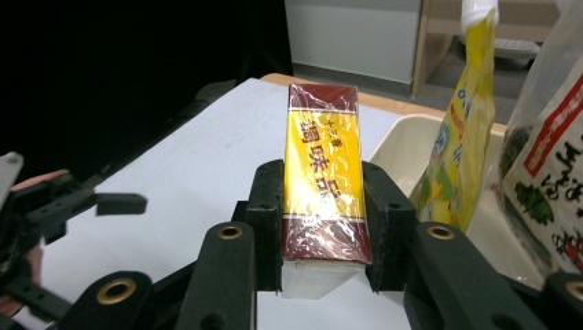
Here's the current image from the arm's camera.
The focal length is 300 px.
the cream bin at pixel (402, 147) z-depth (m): 0.319
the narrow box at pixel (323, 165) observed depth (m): 0.093
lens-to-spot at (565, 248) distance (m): 0.192
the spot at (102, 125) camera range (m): 1.296
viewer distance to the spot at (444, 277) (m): 0.056
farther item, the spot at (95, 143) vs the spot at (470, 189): spot at (95, 143)
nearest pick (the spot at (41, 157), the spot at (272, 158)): spot at (272, 158)
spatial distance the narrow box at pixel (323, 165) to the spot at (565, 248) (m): 0.202
